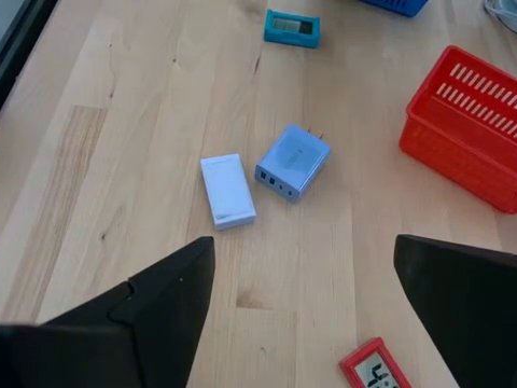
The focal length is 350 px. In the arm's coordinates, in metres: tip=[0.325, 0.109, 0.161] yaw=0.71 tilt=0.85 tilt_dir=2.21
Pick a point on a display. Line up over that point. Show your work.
Display: pixel (379, 370)
Spot straight below the gripper: (269, 325)
Gap right in the picture ~ 0.081 m
Gap up in the picture ~ -0.030 m
Picture right, in the arm's axes = (cos(yaw), sin(yaw)) = (cos(0.71), sin(0.71)) = (0.758, 0.652)
Picture up, in the arm's axes = (-sin(yaw), cos(yaw)) = (-0.652, 0.758)
Move = gap right * picture right + gap up * picture up = 0.081 * (0.758, 0.652) + (-0.030) * (-0.652, 0.758) = (0.081, 0.030) m
Target = tip + move = (0.325, 0.109) + (0.081, 0.030) = (0.406, 0.139) m
Distance to move = sqrt(0.081**2 + 0.030**2) = 0.086 m
Lined up already (within 0.02 m)? 0.086 >= 0.02, so no
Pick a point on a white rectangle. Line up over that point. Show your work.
White rectangle: pixel (226, 191)
Spot straight below the gripper: (269, 325)
Gap right in the picture ~ -0.038 m
Gap up in the picture ~ 0.103 m
Picture right, in the arm's axes = (cos(yaw), sin(yaw)) = (cos(0.71), sin(0.71)) = (0.758, 0.652)
Picture up, in the arm's axes = (-sin(yaw), cos(yaw)) = (-0.652, 0.758)
Move = gap right * picture right + gap up * picture up = -0.038 * (0.758, 0.652) + 0.103 * (-0.652, 0.758) = (-0.096, 0.053) m
Target = tip + move = (0.325, 0.109) + (-0.096, 0.053) = (0.229, 0.162) m
Distance to move = sqrt((-0.096)**2 + 0.053**2) = 0.110 m
Lined up already (within 0.02 m)? 0.110 >= 0.02, so no
